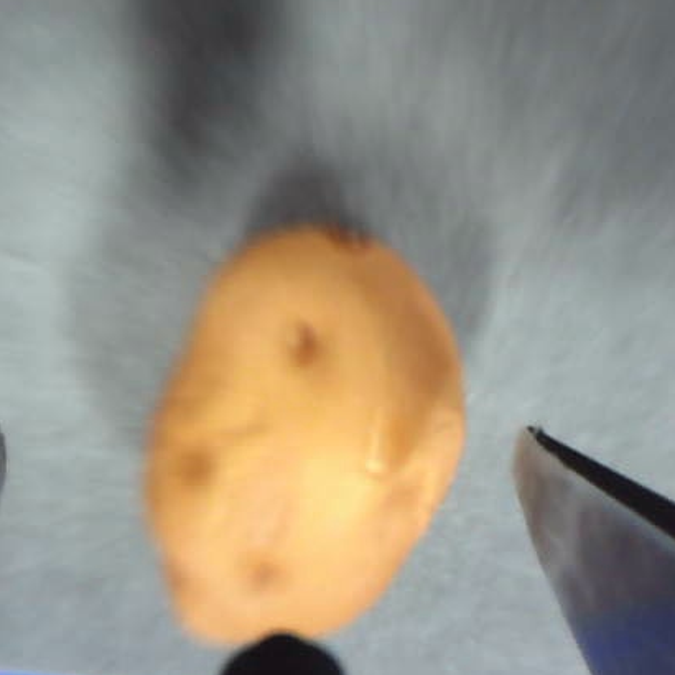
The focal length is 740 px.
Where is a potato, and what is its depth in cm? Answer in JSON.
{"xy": [303, 432], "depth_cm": 14.7}
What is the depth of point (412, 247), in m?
0.191
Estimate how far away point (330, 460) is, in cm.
14.6
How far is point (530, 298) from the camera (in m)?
0.194
